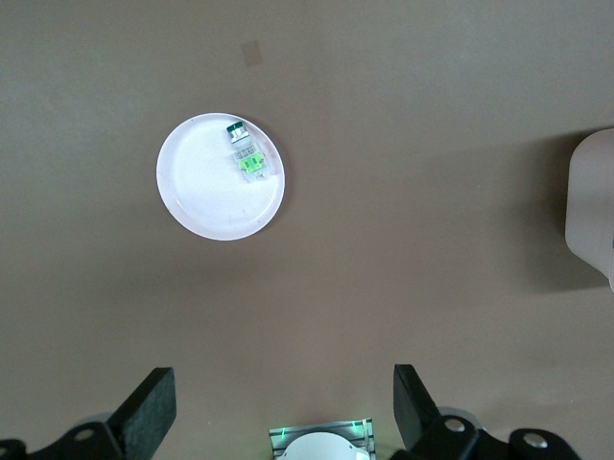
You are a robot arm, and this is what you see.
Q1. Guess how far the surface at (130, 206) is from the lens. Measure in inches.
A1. I'd estimate 22.3 in.

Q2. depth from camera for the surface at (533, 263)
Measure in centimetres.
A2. Roughly 60.0 cm.

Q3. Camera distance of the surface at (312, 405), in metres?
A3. 0.686 m.

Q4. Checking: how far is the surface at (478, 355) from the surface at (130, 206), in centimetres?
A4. About 63.3 cm apart.

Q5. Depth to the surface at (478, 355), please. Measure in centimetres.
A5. It's roughly 65.3 cm from the lens.

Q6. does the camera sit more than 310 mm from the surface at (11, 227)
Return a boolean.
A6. true

